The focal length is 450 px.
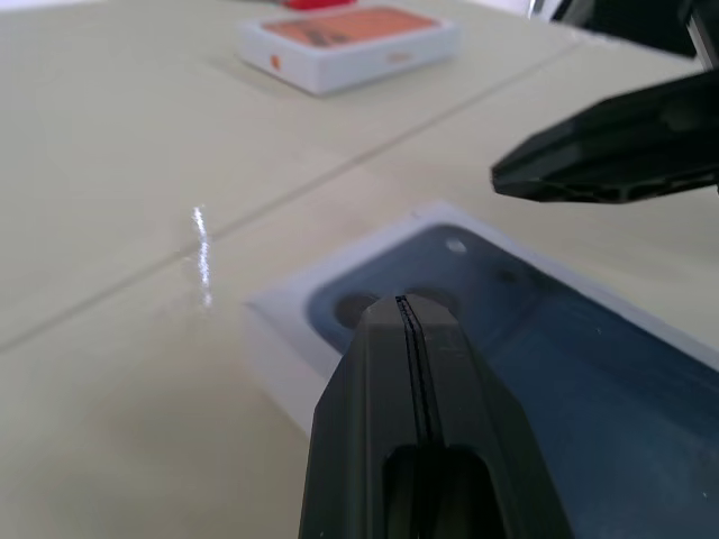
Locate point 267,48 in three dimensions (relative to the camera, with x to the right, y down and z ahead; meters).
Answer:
(-0.064, -0.155, 0.304)

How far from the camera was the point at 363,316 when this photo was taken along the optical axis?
0.273ft

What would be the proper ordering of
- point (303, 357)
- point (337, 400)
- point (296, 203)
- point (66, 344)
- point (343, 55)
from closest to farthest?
point (337, 400) < point (303, 357) < point (66, 344) < point (296, 203) < point (343, 55)

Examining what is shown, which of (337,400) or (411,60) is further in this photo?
(411,60)

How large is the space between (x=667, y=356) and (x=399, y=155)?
171 mm

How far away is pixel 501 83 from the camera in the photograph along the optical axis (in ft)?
1.145

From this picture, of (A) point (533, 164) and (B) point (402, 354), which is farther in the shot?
(A) point (533, 164)

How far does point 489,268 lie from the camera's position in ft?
0.455

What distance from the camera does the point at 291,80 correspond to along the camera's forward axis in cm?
30.9

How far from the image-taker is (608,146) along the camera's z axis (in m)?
0.133

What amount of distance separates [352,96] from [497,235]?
0.664ft

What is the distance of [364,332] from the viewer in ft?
0.247

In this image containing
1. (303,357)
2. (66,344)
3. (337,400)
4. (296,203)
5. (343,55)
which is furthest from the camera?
(343,55)

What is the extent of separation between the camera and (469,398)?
6.3 centimetres

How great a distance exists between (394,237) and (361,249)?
13 millimetres

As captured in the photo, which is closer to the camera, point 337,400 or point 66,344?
point 337,400

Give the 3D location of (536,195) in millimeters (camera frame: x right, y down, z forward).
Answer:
(62, -27, 155)

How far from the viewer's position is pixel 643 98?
13.3 cm

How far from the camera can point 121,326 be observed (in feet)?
0.499

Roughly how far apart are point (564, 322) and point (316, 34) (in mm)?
283

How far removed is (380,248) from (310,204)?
0.261 feet

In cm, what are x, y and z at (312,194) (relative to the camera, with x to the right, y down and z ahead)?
(-2.3, -3.8, 21.7)
